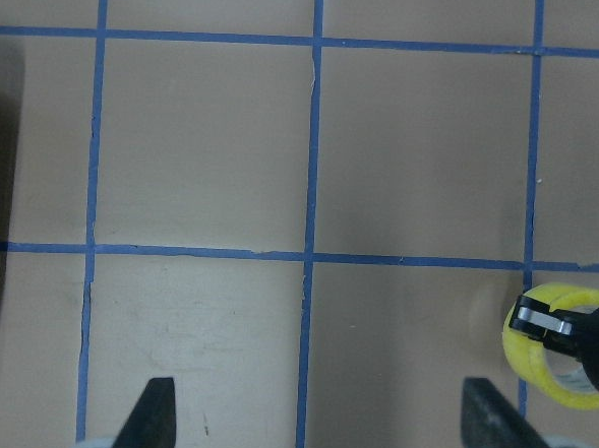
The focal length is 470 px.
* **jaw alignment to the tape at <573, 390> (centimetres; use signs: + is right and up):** (24, -11)
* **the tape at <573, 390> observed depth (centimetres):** 40
